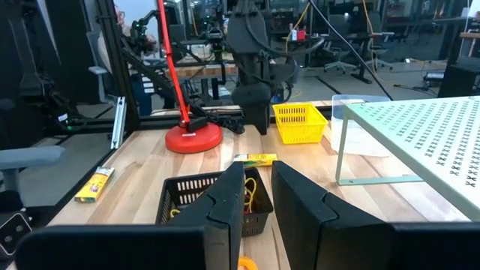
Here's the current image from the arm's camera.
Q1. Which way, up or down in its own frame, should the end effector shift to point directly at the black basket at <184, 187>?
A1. down

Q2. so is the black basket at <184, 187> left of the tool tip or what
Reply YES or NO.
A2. YES.

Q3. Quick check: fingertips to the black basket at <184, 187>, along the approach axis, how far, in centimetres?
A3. 25.2

